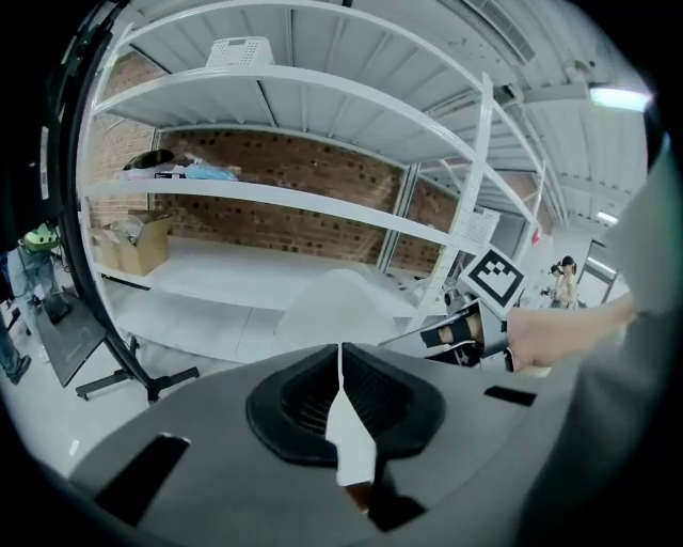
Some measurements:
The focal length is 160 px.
depth at point (257, 299) - 62.8 centimetres.
depth at point (194, 206) - 91.8 centimetres.
depth at point (396, 128) - 57.8 centimetres.
depth at point (308, 224) - 116.6 centimetres.
depth at point (331, 256) - 131.5 centimetres.
depth at point (228, 302) - 60.2 centimetres.
camera range to point (292, 261) - 104.5 centimetres.
3D dist point (257, 299) to point (396, 128) - 97.9 centimetres.
